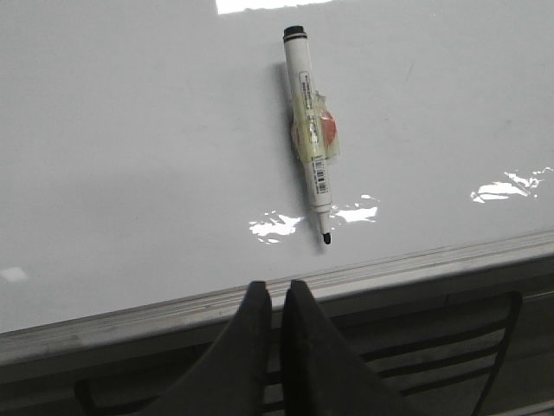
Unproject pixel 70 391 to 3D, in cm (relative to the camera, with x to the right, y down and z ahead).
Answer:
(-16.4, 15.9, 34.1)

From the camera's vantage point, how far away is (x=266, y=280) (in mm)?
278

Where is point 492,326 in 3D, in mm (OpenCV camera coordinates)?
(206, 130, 415)

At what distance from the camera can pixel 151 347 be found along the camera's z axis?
273 millimetres

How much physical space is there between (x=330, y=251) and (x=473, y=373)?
11.32 inches

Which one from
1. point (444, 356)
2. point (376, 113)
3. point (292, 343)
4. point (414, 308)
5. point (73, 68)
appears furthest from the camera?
point (444, 356)

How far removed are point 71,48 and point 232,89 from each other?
0.100 metres

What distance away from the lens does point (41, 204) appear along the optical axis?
0.856 ft

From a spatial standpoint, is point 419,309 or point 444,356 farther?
point 444,356

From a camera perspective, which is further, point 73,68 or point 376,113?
point 376,113

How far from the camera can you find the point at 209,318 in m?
0.268

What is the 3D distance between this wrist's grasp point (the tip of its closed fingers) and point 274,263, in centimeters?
16.4

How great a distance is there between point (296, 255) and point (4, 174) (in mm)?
185

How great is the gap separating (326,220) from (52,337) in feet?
0.590

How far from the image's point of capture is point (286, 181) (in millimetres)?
281

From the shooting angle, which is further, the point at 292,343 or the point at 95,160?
the point at 95,160

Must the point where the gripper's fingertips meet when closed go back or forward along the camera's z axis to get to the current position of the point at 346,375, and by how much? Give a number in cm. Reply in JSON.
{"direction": "back", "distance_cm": 4.5}

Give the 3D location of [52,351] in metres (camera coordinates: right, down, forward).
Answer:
(-0.134, 0.095, 0.256)

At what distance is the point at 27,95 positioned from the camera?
0.261 metres

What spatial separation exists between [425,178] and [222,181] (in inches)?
5.47

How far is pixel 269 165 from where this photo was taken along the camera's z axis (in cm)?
28.0

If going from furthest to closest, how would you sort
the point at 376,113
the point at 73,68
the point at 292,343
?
the point at 376,113 → the point at 73,68 → the point at 292,343

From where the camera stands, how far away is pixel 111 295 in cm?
26.5

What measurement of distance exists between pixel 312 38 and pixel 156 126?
0.118 meters

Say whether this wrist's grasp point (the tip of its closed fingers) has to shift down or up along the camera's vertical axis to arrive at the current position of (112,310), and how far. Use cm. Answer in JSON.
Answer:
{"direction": "down", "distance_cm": 4.1}

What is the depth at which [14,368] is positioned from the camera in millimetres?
258

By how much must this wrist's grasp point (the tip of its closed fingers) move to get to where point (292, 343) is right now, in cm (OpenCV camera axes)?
(0.3, -0.1, -2.7)
